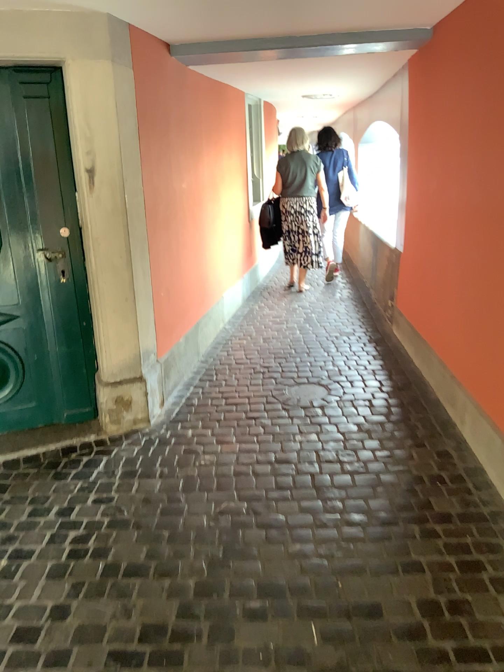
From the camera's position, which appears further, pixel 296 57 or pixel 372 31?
pixel 296 57

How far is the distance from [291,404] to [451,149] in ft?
5.43

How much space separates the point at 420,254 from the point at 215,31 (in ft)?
6.08

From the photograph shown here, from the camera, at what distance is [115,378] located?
9.76 feet

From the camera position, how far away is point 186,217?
371cm

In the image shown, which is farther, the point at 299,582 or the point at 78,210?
the point at 78,210

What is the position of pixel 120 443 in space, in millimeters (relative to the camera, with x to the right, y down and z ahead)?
(-689, 609, 2971)

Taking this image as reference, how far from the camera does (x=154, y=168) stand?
309 cm

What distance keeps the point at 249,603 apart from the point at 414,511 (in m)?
0.82

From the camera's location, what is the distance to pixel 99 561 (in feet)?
6.96

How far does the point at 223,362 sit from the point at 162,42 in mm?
2068

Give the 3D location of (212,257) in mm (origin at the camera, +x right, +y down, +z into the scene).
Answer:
(-302, -564, 4430)

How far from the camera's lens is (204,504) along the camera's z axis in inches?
96.0

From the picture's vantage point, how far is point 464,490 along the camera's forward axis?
243 centimetres

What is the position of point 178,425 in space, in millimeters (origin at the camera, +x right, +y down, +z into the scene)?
(-408, 545, 3160)

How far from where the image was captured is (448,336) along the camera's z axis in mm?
3125

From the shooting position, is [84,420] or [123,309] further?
[84,420]

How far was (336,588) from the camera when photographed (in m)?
1.94

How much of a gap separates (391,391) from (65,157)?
7.40 feet

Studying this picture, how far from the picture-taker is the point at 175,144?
346cm

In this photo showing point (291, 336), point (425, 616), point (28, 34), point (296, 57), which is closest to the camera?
point (425, 616)

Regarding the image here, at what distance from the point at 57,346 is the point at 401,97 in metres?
3.53

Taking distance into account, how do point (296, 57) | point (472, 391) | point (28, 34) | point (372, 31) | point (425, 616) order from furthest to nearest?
point (296, 57), point (372, 31), point (472, 391), point (28, 34), point (425, 616)
